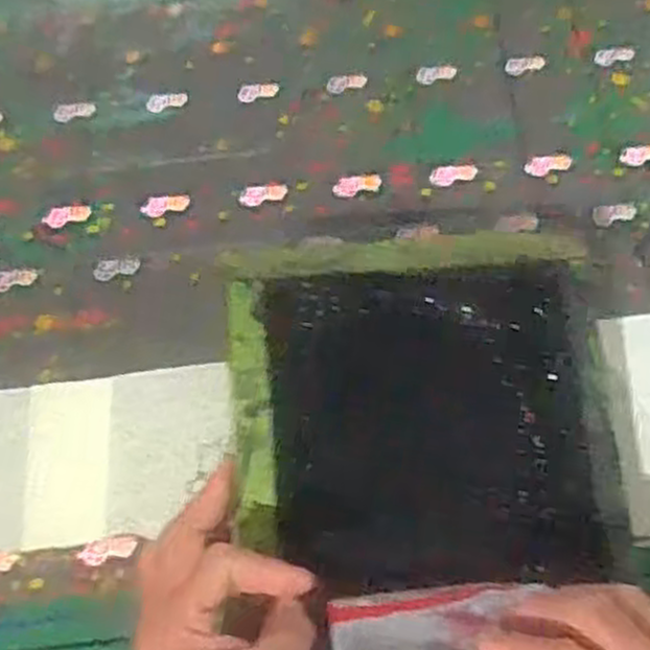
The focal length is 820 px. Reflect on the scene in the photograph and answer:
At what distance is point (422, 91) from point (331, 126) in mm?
84

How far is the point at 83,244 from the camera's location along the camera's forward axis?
0.639m

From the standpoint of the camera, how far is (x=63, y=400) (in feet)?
1.932

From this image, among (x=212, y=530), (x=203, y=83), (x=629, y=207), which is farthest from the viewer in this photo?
(x=203, y=83)

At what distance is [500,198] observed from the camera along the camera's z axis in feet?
2.063

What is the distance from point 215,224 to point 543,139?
0.888 feet

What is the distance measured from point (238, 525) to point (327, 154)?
1.034ft

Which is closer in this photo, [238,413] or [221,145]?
[238,413]

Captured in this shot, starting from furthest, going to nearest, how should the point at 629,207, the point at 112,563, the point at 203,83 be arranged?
the point at 203,83 > the point at 629,207 > the point at 112,563

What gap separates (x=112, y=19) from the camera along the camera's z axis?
2.382 ft

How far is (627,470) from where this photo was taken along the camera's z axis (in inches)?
21.53

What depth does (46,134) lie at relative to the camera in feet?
2.246

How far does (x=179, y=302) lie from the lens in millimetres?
617

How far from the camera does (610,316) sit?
0.581 meters

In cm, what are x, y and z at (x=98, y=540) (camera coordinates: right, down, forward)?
(-14.5, 13.8, 54.9)

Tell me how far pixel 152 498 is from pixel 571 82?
1.519ft

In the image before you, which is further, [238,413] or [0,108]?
[0,108]

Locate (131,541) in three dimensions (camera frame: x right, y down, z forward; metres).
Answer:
(-0.123, 0.137, 0.544)

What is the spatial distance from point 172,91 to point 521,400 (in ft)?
1.289

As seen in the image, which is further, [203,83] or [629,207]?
[203,83]

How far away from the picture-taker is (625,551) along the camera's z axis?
1.587ft

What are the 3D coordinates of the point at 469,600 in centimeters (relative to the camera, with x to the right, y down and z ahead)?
(8.1, 15.2, 46.7)

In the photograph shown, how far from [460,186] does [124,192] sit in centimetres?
26.7
